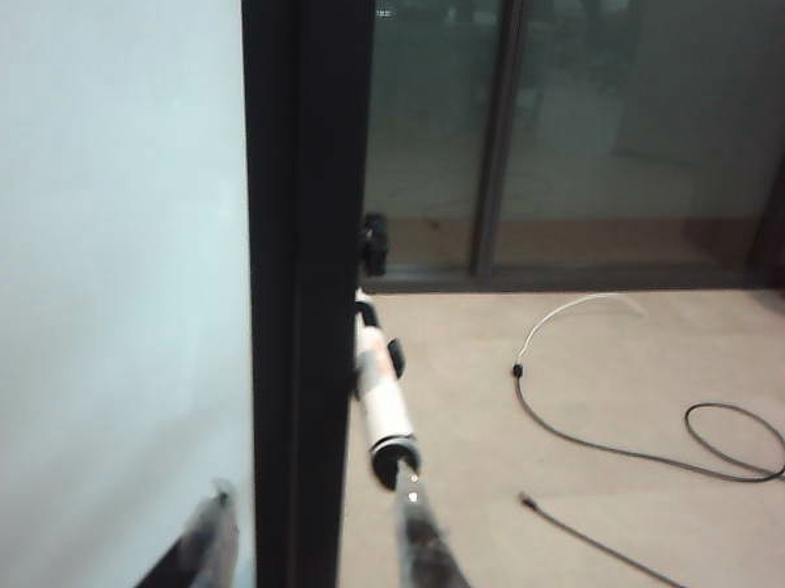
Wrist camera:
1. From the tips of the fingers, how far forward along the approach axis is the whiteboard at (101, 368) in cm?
Around 10.1 centimetres to go.
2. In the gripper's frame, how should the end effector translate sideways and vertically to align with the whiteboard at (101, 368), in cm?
Move the gripper 9.1 centimetres to the left and 6.0 centimetres down.
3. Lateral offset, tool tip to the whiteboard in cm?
9.1 centimetres to the left or so.
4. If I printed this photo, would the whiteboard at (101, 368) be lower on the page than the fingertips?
No.
